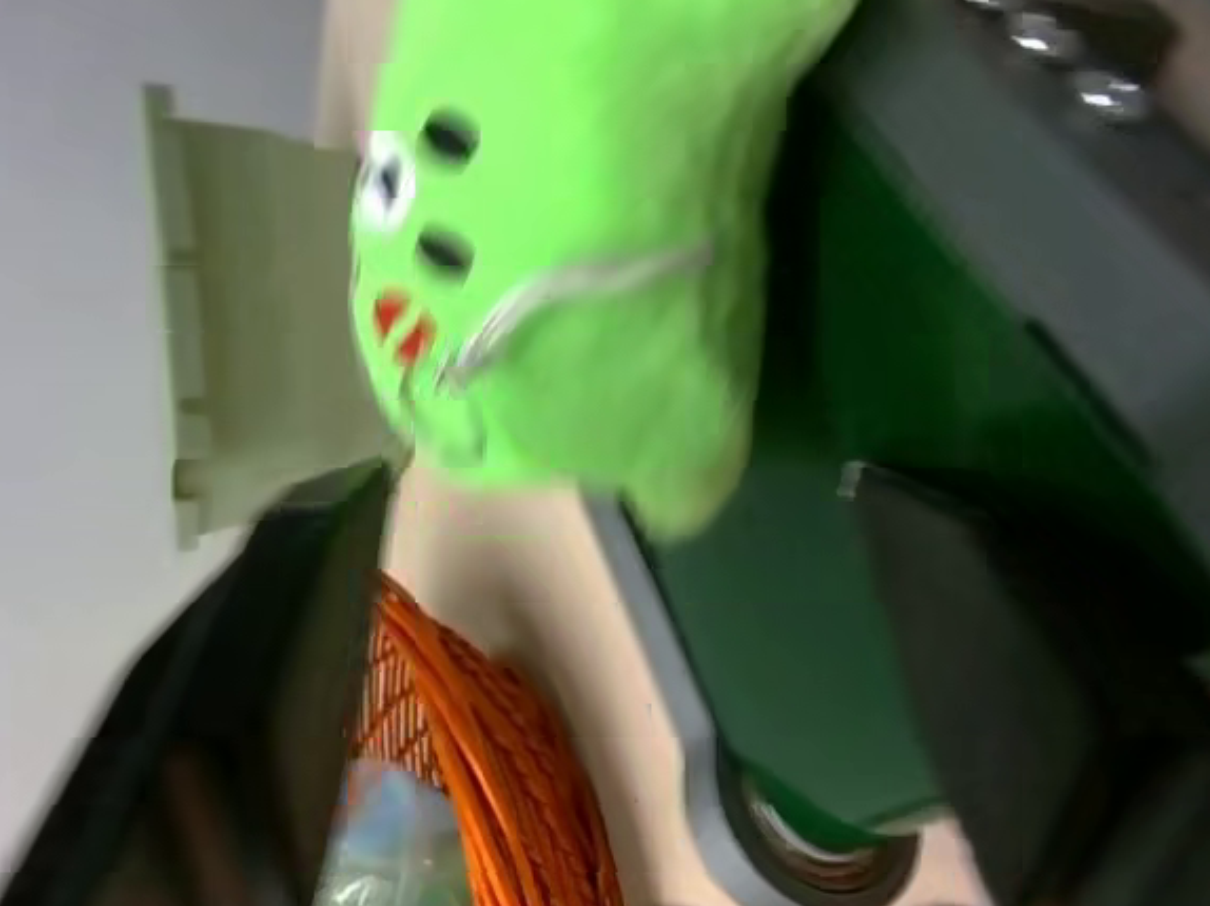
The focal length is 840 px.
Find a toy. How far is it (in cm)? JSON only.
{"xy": [574, 245], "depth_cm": 9.5}
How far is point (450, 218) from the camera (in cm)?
10.4
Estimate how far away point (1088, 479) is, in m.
0.076
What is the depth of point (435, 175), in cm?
10.5
